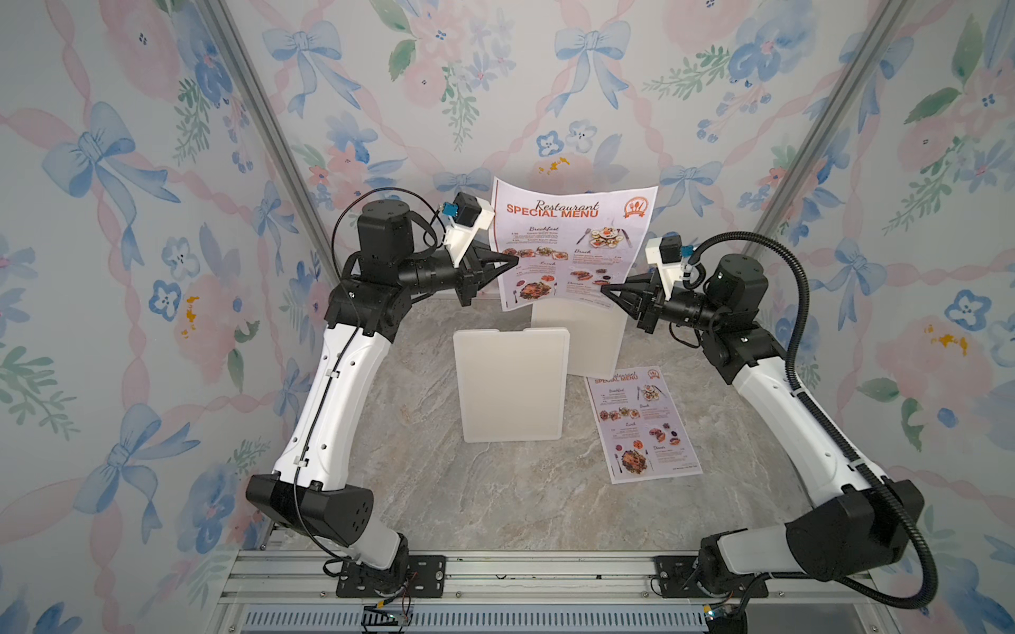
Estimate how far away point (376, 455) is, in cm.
91.4
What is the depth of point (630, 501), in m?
0.85
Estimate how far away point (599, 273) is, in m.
0.63
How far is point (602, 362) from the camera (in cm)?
101.0
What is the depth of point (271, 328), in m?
0.88
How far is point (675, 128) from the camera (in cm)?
88.5
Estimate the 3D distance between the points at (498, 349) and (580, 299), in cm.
18.9
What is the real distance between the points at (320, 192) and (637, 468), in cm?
102.0
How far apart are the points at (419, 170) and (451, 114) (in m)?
0.15
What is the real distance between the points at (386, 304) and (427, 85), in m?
0.59
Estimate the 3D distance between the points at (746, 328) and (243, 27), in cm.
102.9
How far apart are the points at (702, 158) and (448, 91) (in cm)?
60.0
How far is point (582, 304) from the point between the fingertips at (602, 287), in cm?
6.1
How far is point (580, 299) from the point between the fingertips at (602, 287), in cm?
6.1
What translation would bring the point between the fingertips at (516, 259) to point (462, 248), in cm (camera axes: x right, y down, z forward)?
-7.1, 0.1, -8.1
